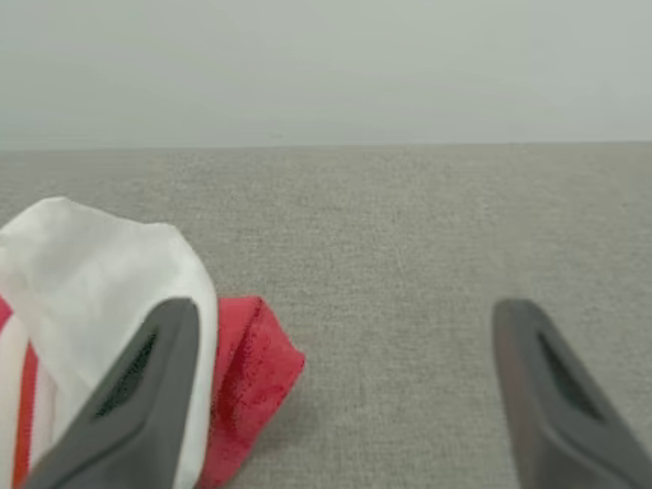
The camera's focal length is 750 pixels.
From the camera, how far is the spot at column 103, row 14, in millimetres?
Approx. 569 mm.

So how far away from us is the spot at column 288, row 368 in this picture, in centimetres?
Approx. 23.4 cm.

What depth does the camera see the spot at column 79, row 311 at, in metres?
Approx. 0.181 m.

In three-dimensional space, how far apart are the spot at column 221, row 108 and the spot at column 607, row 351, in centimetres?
Approx. 41.3 cm.

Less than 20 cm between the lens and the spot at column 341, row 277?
No.

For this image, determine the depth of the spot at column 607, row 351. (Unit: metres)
Approx. 0.270 m.

